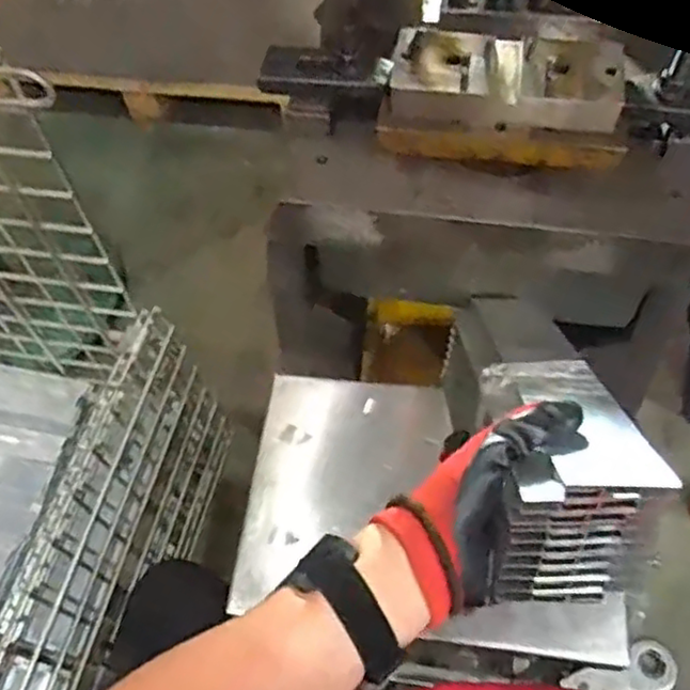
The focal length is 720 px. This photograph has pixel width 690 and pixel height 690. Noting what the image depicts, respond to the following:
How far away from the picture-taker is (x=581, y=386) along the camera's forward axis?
19.58 inches

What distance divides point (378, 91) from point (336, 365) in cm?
40.0

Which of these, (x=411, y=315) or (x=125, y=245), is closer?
(x=411, y=315)

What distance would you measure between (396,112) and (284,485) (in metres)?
0.36

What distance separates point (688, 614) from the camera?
43.91 inches

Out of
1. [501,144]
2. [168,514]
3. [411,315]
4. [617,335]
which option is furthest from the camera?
[411,315]

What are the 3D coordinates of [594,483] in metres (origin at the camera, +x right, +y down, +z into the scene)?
(0.133, 0.074, 0.383)

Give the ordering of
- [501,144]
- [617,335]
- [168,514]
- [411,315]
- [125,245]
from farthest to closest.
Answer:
1. [125,245]
2. [411,315]
3. [168,514]
4. [617,335]
5. [501,144]

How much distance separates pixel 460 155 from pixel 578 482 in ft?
1.10

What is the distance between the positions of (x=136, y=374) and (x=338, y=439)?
10.78 inches

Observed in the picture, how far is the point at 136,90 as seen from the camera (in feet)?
5.07

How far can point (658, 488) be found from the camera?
14.71 inches

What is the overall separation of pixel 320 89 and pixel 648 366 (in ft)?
1.59

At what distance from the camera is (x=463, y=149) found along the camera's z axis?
0.62 metres

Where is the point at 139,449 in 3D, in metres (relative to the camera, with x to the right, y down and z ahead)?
(-0.237, 0.120, 0.829)

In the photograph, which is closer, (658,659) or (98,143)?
(658,659)

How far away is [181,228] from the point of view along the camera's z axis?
151.1 centimetres

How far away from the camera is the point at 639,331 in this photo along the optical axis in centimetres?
81.1

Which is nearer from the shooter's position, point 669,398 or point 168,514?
point 168,514

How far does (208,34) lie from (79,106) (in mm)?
334

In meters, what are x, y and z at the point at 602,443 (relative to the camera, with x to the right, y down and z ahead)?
(0.151, 0.058, 0.421)

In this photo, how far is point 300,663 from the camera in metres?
0.33

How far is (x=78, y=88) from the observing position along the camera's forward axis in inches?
58.25
